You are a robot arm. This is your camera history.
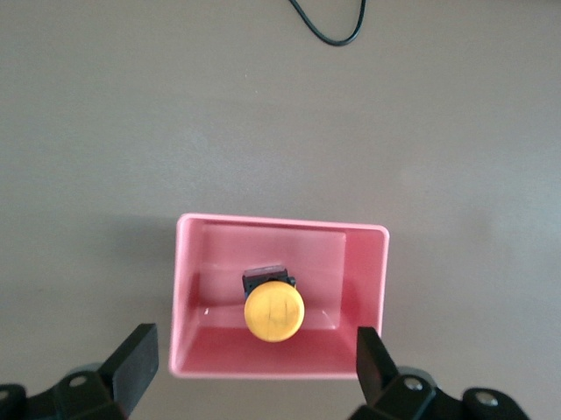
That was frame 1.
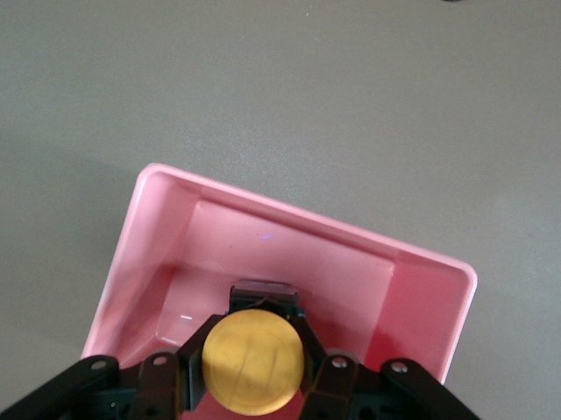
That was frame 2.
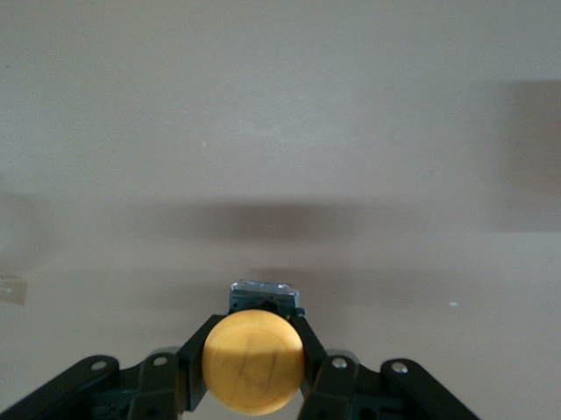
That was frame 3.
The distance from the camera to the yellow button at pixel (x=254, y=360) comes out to 5 inches.
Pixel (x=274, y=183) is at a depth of 10 inches.
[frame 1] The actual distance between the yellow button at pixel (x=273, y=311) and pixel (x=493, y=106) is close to 11 inches.
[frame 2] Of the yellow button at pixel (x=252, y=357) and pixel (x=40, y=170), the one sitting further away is pixel (x=40, y=170).
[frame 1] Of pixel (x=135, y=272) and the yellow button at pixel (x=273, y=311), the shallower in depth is the yellow button at pixel (x=273, y=311).
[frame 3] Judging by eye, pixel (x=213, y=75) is 10 inches from the camera.
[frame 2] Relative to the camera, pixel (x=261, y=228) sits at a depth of 8 inches.
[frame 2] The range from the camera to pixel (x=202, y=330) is 6 inches.
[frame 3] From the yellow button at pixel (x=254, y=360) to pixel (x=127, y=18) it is 10 inches.
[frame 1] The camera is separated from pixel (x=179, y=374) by 9 inches.
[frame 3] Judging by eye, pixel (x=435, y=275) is 10 inches from the camera.
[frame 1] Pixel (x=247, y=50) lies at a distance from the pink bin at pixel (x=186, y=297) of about 8 inches.
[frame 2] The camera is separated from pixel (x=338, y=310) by 8 inches.
